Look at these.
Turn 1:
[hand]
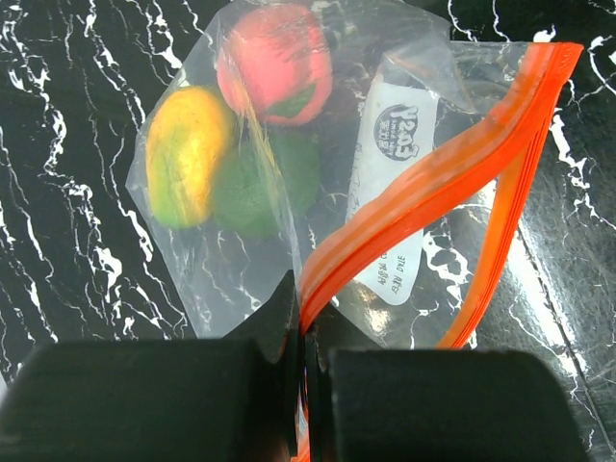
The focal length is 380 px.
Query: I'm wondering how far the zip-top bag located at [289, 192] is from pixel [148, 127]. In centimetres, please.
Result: Just about 15.0 cm.
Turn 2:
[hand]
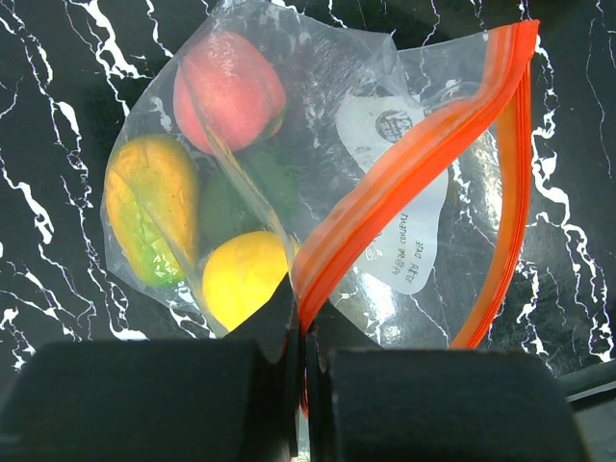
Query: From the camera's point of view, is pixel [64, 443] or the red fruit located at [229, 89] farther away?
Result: The red fruit located at [229, 89] is more distant.
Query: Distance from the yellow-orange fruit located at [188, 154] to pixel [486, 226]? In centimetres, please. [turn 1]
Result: Approximately 22.4 cm.
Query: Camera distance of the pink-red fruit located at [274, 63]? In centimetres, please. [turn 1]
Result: I'd estimate 27.8 cm.
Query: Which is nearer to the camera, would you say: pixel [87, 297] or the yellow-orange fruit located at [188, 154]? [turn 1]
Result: That would be the yellow-orange fruit located at [188, 154].
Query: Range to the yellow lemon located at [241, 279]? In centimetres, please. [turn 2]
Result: 23.7 cm, roughly.
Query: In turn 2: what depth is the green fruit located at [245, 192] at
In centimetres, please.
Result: Roughly 29.5 cm.
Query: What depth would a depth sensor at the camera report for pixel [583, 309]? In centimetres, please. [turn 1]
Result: Pixel [583, 309] sits about 24.4 cm away.
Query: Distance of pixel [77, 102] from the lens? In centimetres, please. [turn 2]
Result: Roughly 29.2 cm.
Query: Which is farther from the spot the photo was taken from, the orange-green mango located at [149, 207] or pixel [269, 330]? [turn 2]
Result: The farther one is the orange-green mango located at [149, 207].
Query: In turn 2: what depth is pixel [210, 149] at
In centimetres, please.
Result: Somewhere near 28.9 cm.
